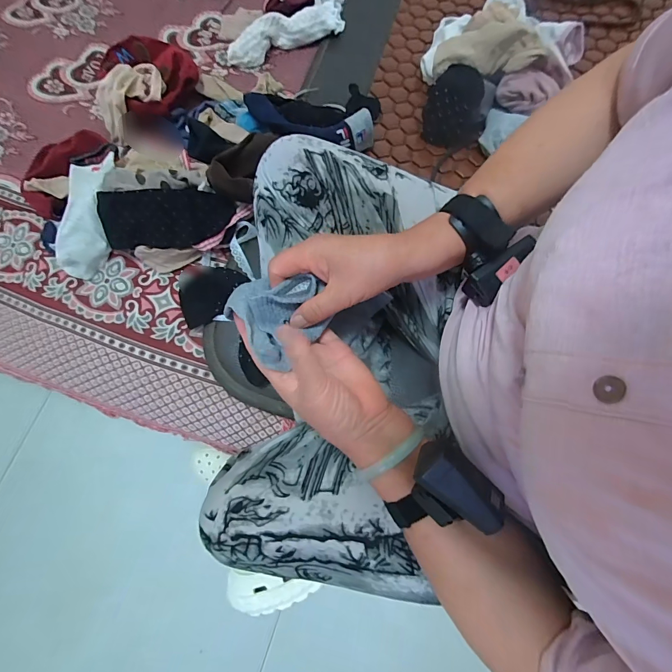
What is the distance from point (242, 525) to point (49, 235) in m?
0.501

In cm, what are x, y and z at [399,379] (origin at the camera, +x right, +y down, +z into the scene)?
(8.3, 5.7, 47.4)

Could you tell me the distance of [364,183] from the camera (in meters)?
0.400

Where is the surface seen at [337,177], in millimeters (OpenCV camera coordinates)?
(2, -173, 395)

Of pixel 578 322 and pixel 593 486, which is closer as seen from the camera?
pixel 593 486

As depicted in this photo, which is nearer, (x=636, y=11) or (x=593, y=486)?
(x=593, y=486)

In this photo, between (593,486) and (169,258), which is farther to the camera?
(169,258)

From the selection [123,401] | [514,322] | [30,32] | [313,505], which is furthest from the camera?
[30,32]

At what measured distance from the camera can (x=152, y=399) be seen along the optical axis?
1.602ft

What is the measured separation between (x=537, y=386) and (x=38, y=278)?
66.3 centimetres

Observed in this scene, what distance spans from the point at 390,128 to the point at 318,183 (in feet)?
0.911

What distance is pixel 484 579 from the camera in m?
0.264

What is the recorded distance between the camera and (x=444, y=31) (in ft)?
1.902

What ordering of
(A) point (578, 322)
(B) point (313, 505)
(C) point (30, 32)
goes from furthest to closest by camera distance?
(C) point (30, 32)
(B) point (313, 505)
(A) point (578, 322)

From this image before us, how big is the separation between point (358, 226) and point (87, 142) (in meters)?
0.499

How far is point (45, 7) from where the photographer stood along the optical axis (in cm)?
74.0

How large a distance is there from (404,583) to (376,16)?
915 mm

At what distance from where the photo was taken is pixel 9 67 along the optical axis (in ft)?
2.267

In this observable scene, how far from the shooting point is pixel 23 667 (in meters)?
0.872

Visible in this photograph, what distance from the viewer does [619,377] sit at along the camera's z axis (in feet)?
0.529

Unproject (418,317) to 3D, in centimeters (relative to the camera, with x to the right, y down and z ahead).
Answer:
(9.6, -2.2, 42.0)

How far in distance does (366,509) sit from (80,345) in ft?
1.462

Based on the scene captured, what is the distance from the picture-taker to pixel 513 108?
1.725ft
